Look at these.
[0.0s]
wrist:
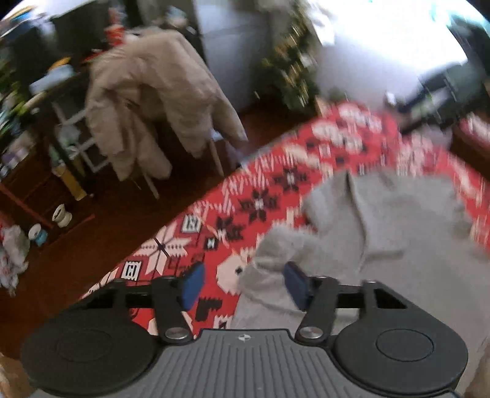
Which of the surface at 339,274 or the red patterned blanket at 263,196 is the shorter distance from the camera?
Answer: The surface at 339,274
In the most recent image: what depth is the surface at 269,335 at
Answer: 6.0 cm
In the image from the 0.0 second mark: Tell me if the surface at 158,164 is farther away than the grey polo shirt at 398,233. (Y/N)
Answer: Y
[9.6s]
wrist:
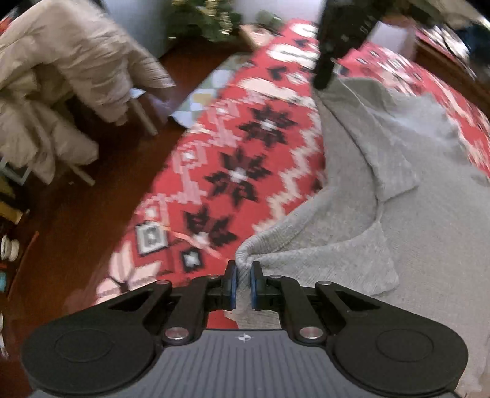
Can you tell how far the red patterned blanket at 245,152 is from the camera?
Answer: 25.8 cm
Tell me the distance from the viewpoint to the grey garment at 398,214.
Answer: 18.6 cm
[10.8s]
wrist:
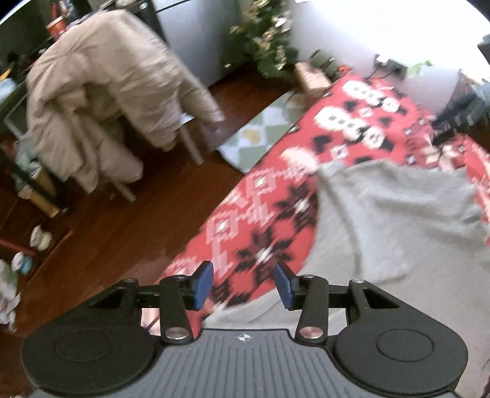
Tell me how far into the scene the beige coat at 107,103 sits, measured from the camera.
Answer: 54.1 cm
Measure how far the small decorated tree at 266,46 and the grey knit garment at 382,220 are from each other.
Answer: 111.3 cm
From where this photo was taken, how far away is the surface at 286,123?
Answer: 100.9 cm
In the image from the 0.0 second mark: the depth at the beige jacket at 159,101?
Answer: 71.0 cm
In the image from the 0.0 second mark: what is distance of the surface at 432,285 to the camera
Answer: 24.0 cm
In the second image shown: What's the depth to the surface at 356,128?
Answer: 22.0 cm
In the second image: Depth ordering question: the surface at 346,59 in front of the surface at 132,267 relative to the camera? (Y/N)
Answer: N
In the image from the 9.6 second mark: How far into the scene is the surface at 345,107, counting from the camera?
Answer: 23.7 cm
